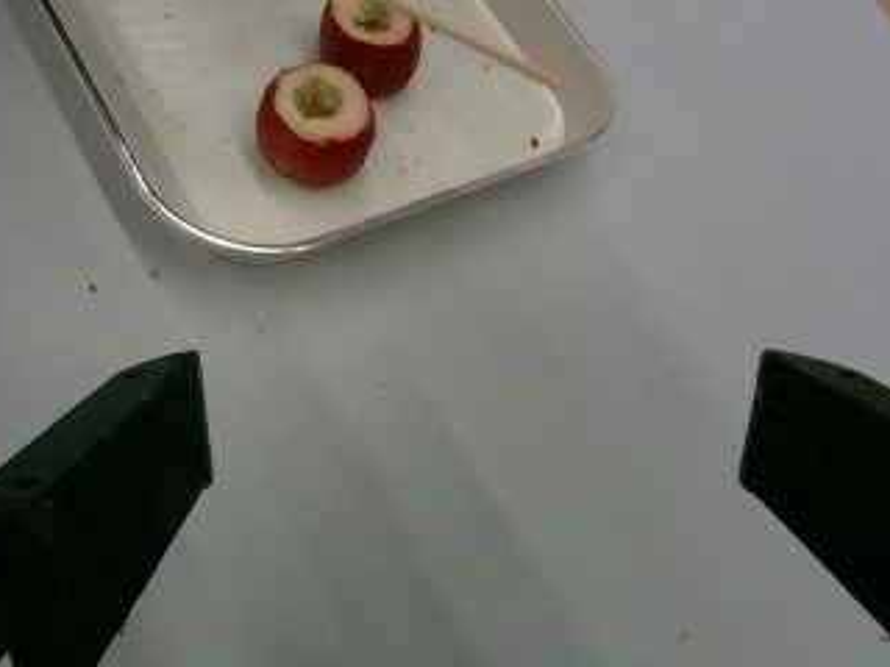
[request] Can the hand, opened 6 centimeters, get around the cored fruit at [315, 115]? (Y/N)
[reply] Y.
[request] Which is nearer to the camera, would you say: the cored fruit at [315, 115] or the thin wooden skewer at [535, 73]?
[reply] cored fruit
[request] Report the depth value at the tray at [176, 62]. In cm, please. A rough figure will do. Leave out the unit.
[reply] 17
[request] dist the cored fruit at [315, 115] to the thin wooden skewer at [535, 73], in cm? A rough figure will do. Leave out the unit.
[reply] 9
